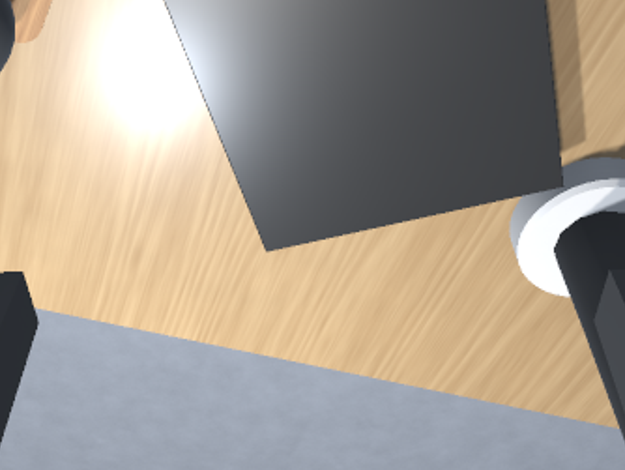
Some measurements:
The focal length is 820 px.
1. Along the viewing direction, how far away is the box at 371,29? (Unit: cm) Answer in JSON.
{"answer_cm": 36.4}
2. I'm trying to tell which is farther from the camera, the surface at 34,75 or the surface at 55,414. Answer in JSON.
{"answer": "surface at 55,414"}
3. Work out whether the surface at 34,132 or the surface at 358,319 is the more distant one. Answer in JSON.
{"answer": "surface at 358,319"}
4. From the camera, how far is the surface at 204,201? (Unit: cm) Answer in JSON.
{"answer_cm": 46.1}
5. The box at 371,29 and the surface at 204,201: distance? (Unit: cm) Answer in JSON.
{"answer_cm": 15.0}
